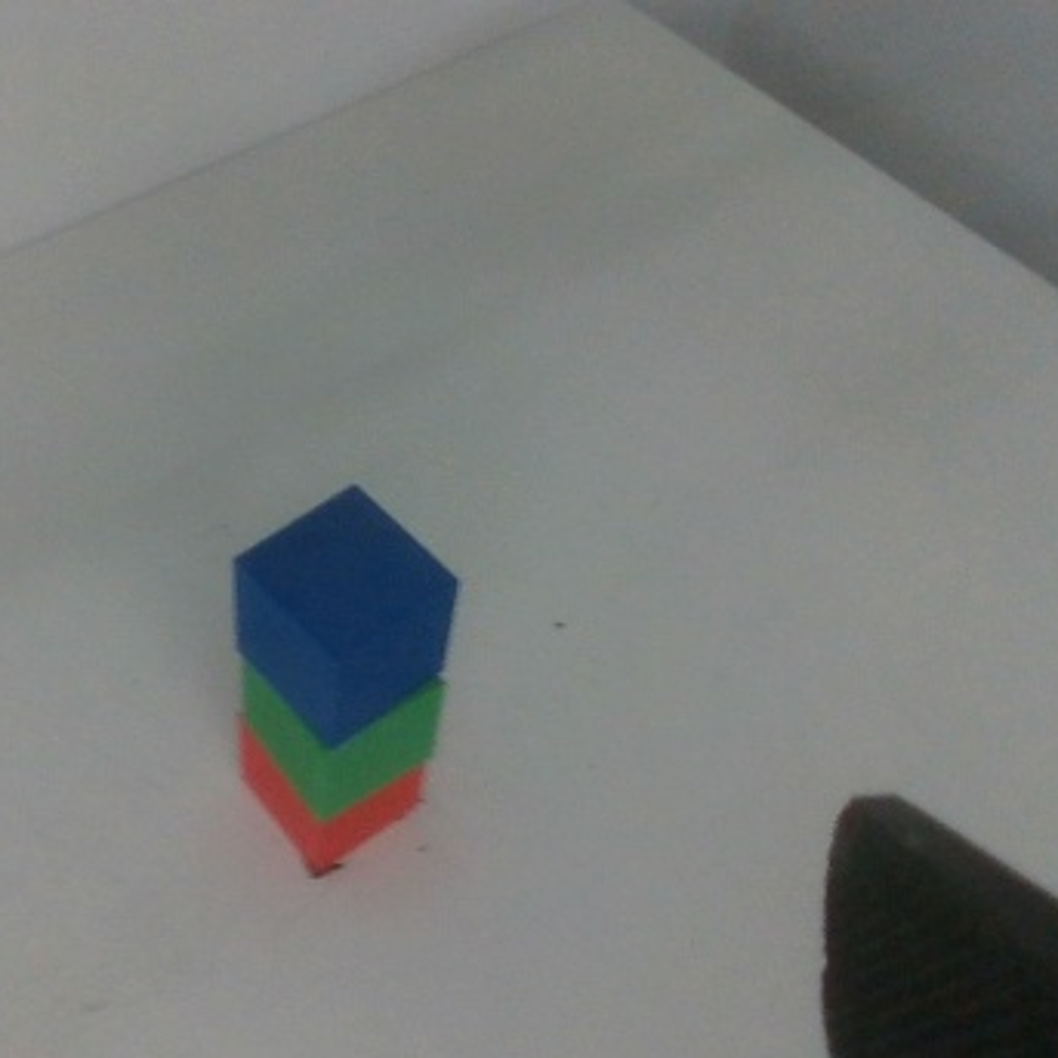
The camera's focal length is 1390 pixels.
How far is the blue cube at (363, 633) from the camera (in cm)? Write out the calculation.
Real size ≈ 6.7 cm
Edges: (276, 535), (414, 689)
Apparent size = √((414 − 276)² + (689 − 535)²) = 207 px
Distance = focal length × real size / apparent size = 1390 × 6.7 / 207 = 45.0 cm
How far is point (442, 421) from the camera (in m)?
0.661
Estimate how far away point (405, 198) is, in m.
0.755
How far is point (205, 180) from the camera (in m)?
0.762
